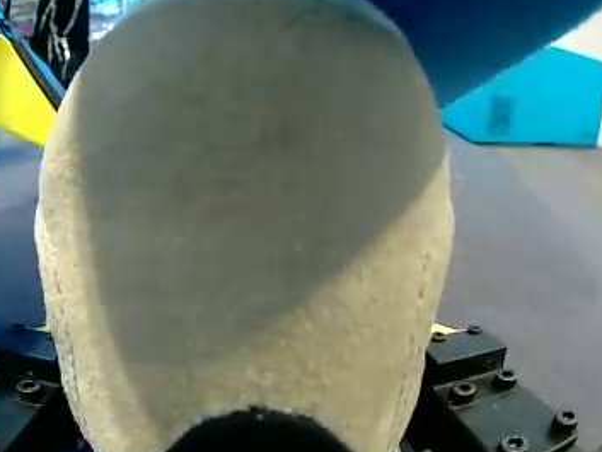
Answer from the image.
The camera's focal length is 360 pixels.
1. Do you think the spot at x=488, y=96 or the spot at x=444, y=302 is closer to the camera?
the spot at x=444, y=302
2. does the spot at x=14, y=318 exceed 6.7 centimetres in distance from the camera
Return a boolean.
true
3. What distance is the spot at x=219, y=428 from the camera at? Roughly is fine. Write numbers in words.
five centimetres
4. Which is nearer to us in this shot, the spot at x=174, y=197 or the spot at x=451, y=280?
the spot at x=174, y=197
